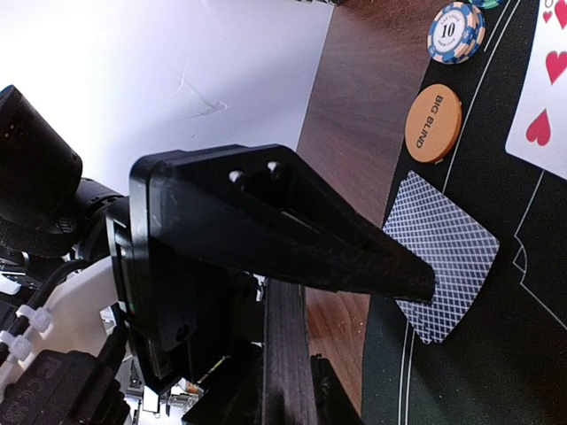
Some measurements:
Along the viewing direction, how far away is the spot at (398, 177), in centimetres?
It's roughly 19.1 centimetres from the lens.
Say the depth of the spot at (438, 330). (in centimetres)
Roughly 12.9 centimetres.
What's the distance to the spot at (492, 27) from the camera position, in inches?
Roughly 4.4 inches from the viewpoint.
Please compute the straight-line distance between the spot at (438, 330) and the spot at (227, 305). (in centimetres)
About 10.4 centimetres, straight-line.
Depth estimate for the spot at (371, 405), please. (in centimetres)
It's about 16.8 centimetres away.
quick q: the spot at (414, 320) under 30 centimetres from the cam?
yep
